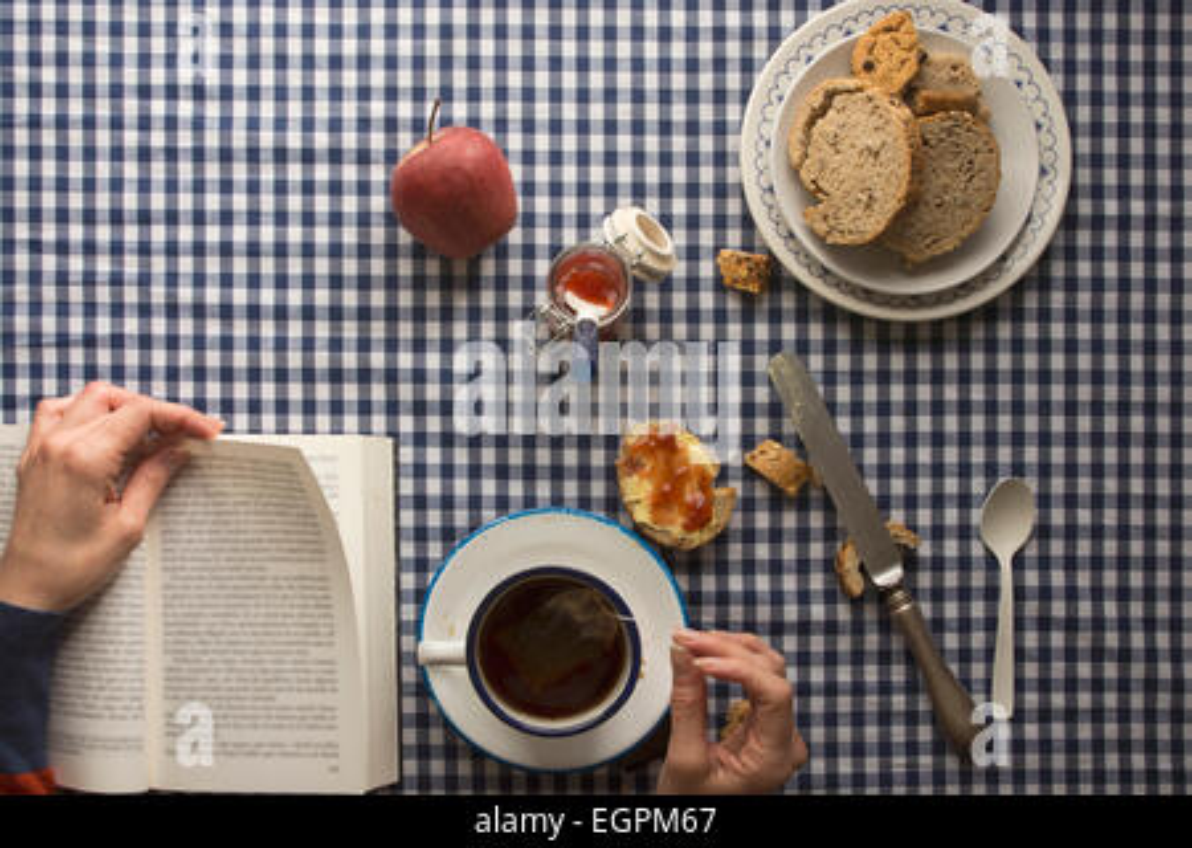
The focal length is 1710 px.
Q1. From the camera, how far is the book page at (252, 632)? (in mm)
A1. It's 945 millimeters away.

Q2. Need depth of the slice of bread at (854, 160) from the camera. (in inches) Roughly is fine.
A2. 37 inches or so.

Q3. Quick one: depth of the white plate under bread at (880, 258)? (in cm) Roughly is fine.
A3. 97 centimeters.

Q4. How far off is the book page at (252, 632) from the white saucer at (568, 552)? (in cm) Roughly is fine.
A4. Just about 18 centimeters.

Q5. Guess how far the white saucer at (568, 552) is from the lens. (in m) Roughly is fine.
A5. Depth: 0.94 meters.

